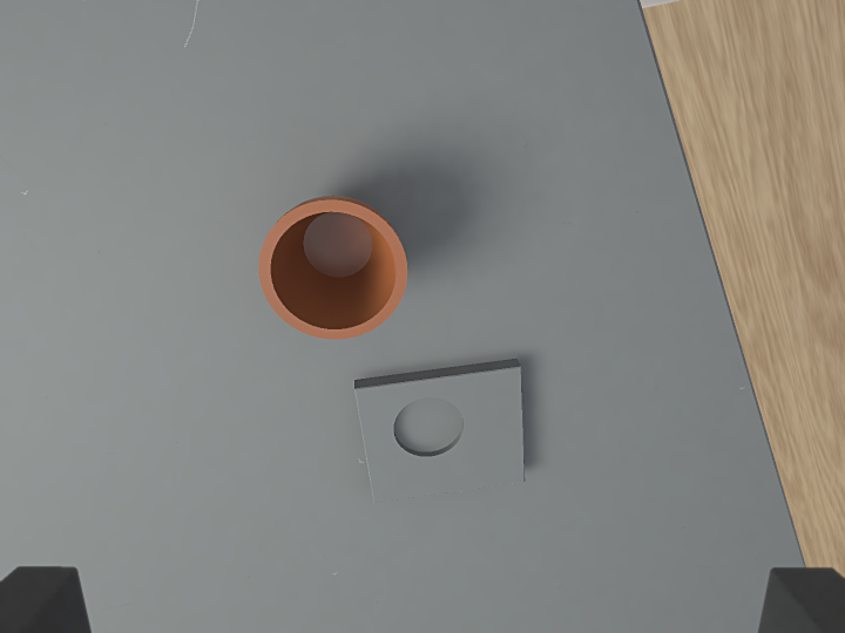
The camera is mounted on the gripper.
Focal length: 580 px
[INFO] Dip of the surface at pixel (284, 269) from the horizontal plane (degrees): 78 deg
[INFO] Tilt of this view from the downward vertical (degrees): 24 deg
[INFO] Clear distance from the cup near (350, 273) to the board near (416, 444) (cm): 5 cm
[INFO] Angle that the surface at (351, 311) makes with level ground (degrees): 80 deg
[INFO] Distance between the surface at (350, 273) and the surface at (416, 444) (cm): 10 cm
